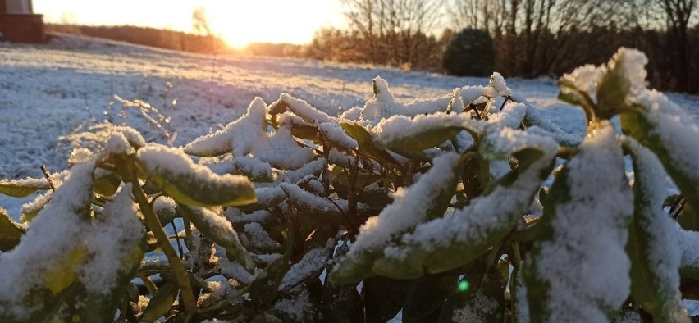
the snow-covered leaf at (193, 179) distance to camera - 50 centimeters
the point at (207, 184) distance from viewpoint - 49 centimeters
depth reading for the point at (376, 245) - 49 centimeters
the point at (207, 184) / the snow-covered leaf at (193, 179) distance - 1 centimeter
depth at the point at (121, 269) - 53 centimeters
